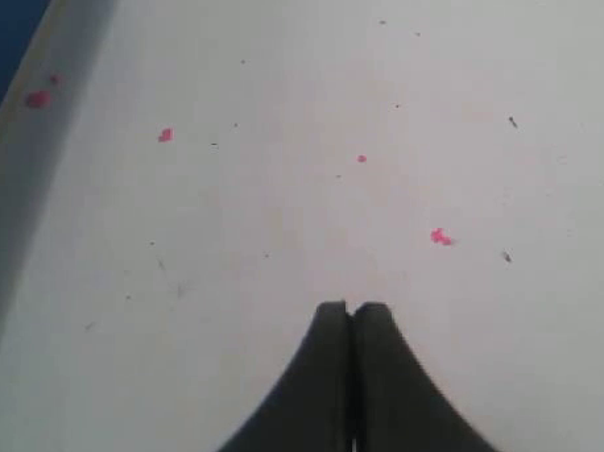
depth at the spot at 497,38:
13.0 in.
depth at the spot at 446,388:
8.9 in.
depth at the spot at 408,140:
11.6 in.
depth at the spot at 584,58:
12.3 in.
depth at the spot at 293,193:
11.2 in.
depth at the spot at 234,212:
11.1 in.
